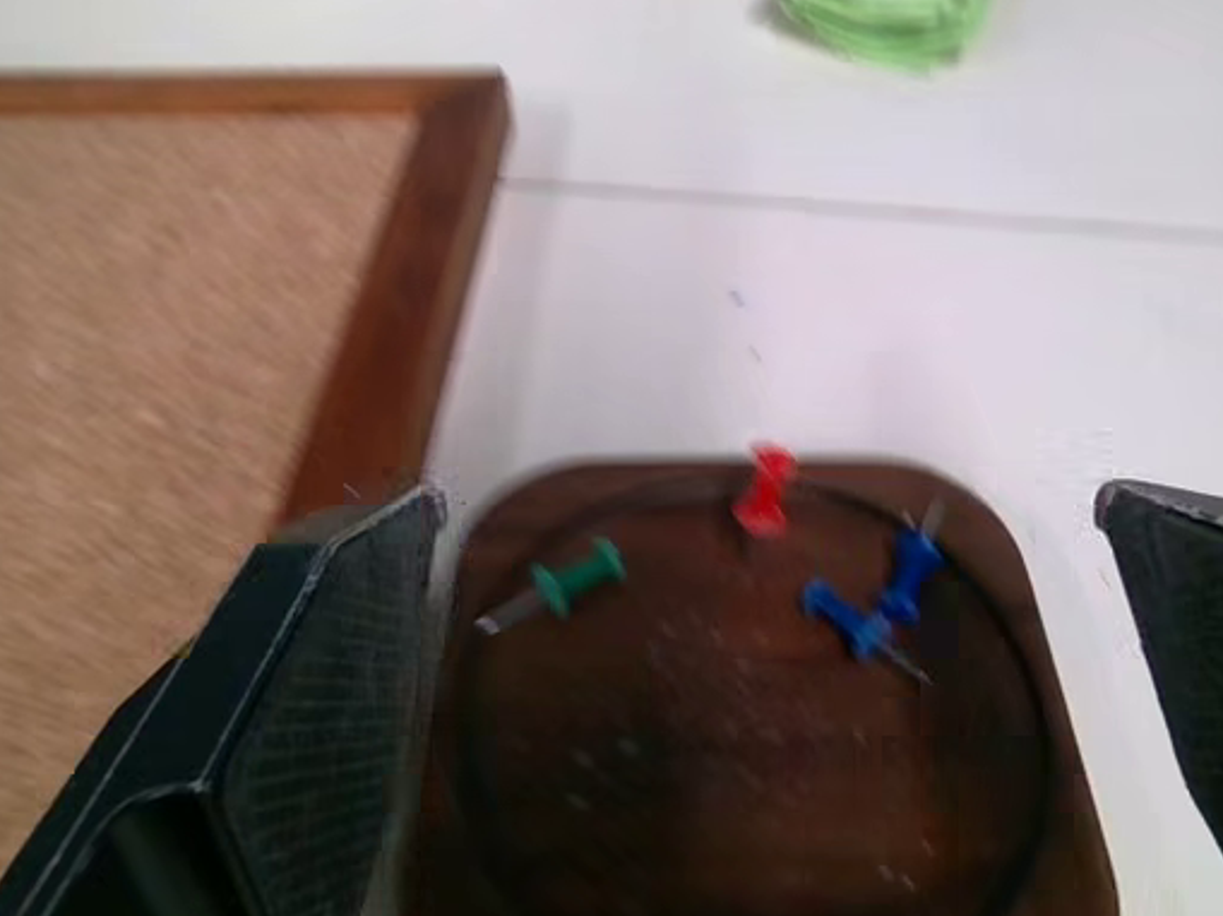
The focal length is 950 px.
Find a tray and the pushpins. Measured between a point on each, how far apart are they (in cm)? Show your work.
Tray: pixel (760, 741), depth ≈ 13.9 cm
Pushpins: pixel (851, 621), depth ≈ 15.0 cm
Gap across the image ≈ 2.2 cm
Depth gap = 15.0 − 13.9 = 1.1 cm
Straight-line distance = √(gap across the image² + depth gap²) = √(2.2² + 1.1²) = 2.5 cm
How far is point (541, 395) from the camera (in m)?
0.187
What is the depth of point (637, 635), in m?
0.149
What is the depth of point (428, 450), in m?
0.177
